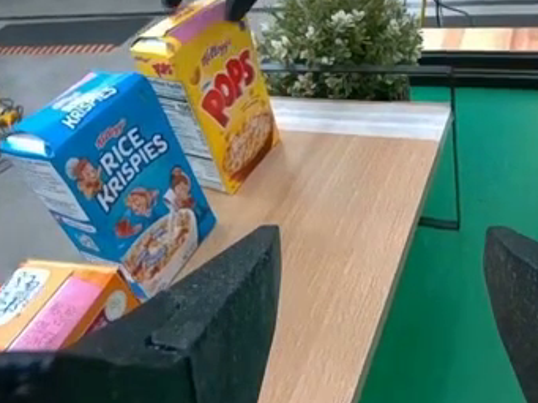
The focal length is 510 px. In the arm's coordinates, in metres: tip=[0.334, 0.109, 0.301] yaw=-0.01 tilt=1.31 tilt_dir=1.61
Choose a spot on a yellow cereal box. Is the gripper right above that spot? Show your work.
Yellow cereal box: pixel (194, 51)
Where the gripper would land: below the image
Error right in the image ≈ -0.110 m
Error up in the image ≈ 0.226 m
Image right, in the arm's axes = (cos(yaw), sin(yaw)) = (cos(-0.01), sin(-0.01)) = (1.000, -0.010)
Image up, in the arm's axes = (-sin(yaw), cos(yaw)) = (0.010, 1.000)
Move = error right × image right + error up × image up = -0.110 × (1.000, -0.010) + 0.226 × (0.010, 1.000) = (-0.108, 0.227) m
Goal = tip + move = (0.334, 0.109) + (-0.108, 0.227) = (0.226, 0.336) m
Distance to move = √((-0.108)² + 0.227²) = 0.251 m
Lined up (within 0.02 m)? 0.251 ≥ 0.02, so no
